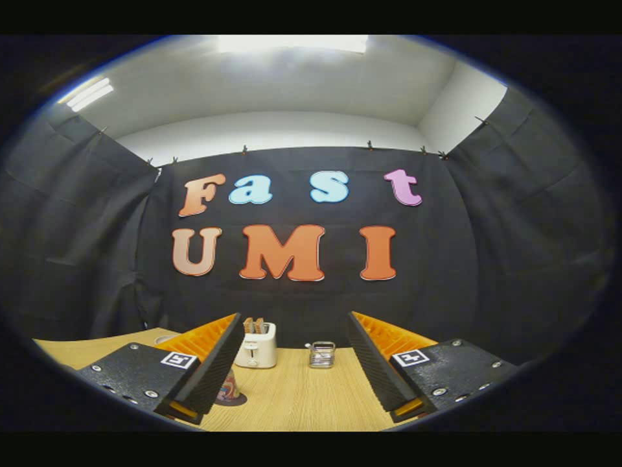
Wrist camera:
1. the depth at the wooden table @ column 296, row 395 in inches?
16.0 inches
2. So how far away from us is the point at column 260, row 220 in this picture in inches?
39.9 inches
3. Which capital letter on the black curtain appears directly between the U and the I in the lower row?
M
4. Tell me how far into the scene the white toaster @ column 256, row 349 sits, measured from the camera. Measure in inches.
22.2 inches
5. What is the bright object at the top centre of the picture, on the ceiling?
A ceiling light
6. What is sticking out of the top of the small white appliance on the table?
Slices of bread are sticking out of the top of the white toaster.
